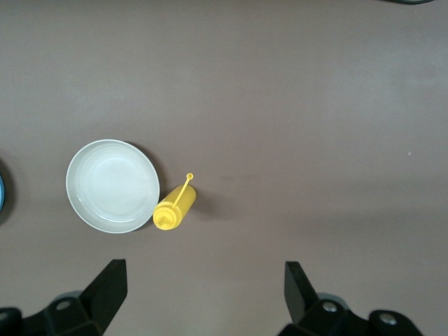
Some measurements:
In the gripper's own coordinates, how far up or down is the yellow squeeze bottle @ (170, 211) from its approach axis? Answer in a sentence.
The up/down offset of the yellow squeeze bottle @ (170, 211) from the tool axis, in the gripper's own frame, is 3.6 centimeters down.
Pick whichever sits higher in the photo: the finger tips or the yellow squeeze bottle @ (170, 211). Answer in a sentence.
The yellow squeeze bottle @ (170, 211) is higher in the photo.
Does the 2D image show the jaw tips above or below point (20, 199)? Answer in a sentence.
In the 2D image, the jaw tips are below point (20, 199).
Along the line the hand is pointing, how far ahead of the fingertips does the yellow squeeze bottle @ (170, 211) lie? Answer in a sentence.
Ignoring sideways offset, the yellow squeeze bottle @ (170, 211) is ahead of the fingertips along the gripper's pointing direction by 25.7 centimeters.
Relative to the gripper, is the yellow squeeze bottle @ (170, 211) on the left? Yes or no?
yes
